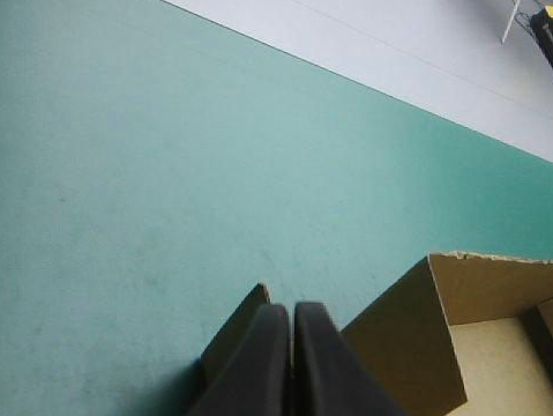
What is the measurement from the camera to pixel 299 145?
1.610ft

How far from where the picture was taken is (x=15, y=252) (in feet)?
1.022

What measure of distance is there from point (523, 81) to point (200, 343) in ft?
10.094

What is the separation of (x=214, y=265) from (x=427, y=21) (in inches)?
105.30

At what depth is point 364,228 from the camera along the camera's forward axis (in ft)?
1.566

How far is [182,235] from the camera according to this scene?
0.374 metres

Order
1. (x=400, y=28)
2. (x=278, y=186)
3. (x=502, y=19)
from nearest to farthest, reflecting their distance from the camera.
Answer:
(x=278, y=186) < (x=400, y=28) < (x=502, y=19)

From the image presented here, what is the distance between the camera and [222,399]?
81mm

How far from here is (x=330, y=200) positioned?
18.64 inches

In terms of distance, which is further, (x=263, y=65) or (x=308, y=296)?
(x=263, y=65)

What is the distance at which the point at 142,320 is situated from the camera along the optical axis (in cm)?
32.8

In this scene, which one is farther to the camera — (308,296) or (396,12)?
(396,12)

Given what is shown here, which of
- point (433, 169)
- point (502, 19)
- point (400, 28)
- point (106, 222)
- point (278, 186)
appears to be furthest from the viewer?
point (502, 19)

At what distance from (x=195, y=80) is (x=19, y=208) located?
191 millimetres

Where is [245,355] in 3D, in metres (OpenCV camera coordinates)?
(-0.005, 0.024, 0.094)

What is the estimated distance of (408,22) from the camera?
2.616m

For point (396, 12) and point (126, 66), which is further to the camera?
point (396, 12)

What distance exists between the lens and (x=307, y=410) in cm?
8.9

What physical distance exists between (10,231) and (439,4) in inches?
119.26

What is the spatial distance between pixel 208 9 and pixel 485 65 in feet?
5.296

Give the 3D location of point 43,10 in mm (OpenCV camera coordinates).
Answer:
(-169, -143, 418)

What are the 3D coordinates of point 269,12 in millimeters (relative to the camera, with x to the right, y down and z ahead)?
(-24, -698, 2022)

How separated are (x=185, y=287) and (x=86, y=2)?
246 millimetres
